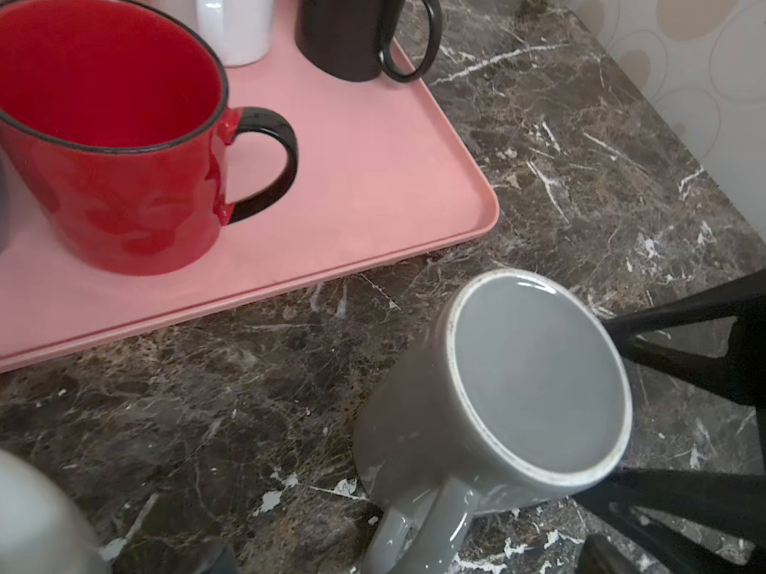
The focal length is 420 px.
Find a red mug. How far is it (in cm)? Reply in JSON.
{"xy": [95, 83], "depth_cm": 19.6}
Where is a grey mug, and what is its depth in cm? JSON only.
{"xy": [459, 416], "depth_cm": 12.6}
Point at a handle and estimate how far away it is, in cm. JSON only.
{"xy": [438, 533], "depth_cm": 13.4}
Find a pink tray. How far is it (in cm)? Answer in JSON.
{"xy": [389, 197], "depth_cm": 31.0}
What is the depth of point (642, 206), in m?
0.435
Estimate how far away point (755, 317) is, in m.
0.191
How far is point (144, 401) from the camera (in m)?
0.199
